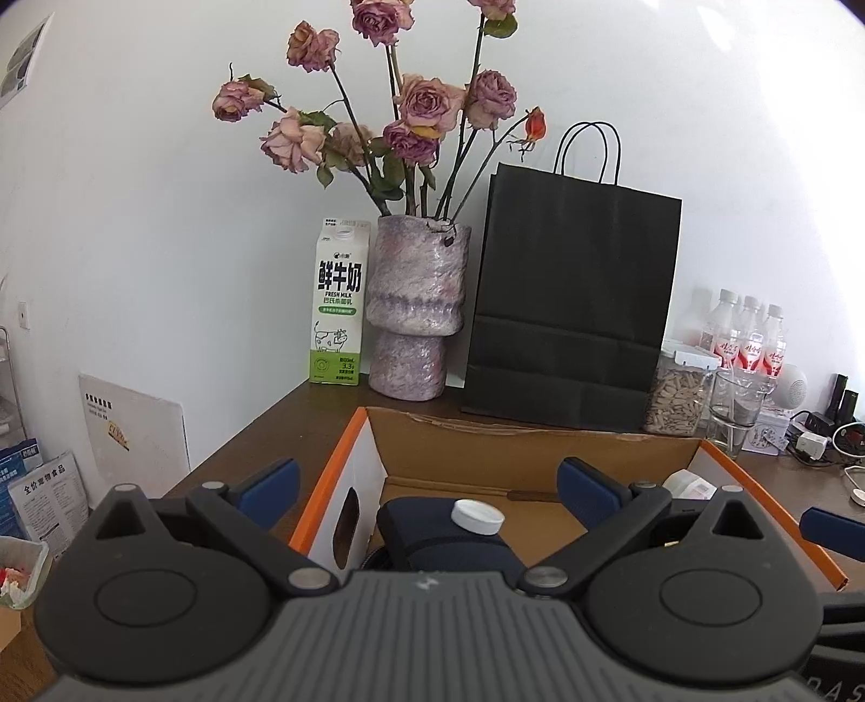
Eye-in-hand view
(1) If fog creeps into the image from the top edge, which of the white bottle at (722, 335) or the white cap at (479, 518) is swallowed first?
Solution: the white bottle
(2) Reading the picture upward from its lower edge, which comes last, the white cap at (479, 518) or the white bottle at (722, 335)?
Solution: the white bottle
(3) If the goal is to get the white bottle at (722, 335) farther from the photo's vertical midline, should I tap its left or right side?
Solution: left
